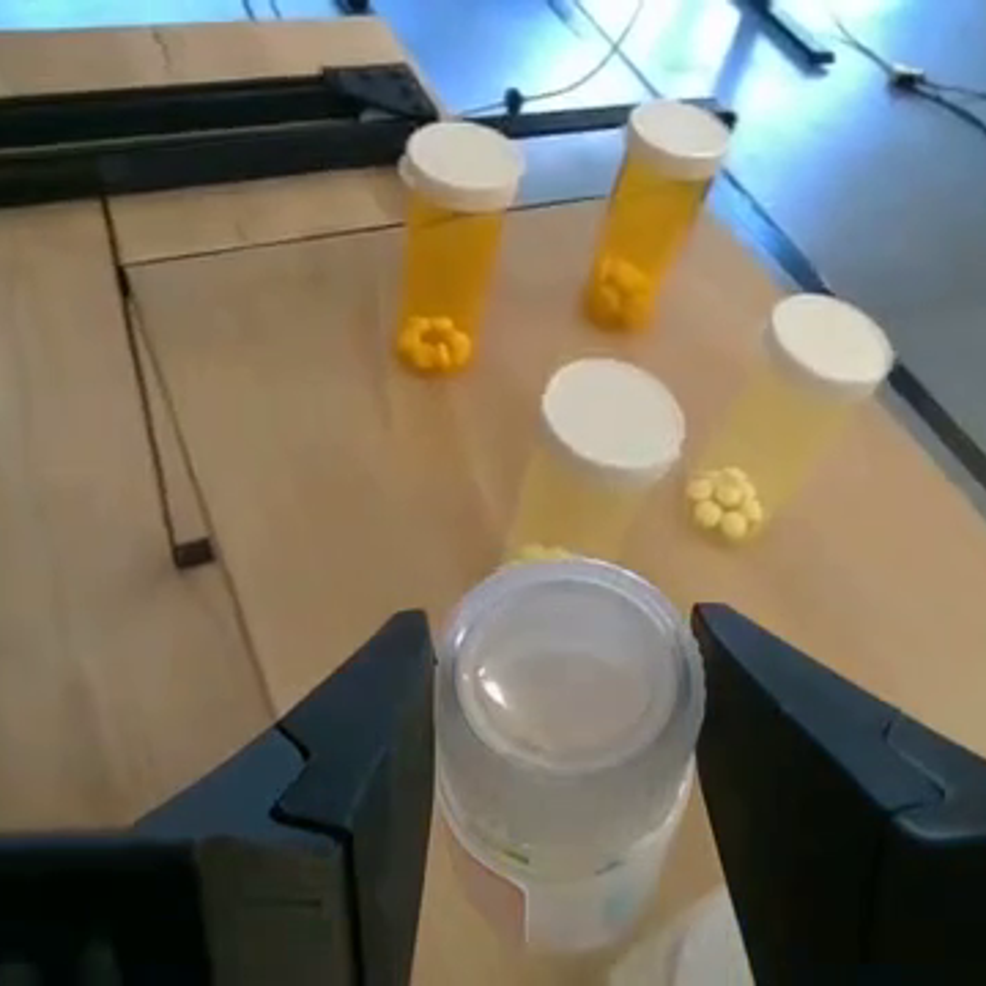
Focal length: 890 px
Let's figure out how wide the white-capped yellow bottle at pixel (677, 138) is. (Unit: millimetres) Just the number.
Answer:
22
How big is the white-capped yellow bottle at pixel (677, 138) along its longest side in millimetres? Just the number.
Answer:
65
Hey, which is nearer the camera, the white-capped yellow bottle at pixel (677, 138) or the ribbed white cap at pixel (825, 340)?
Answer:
ribbed white cap
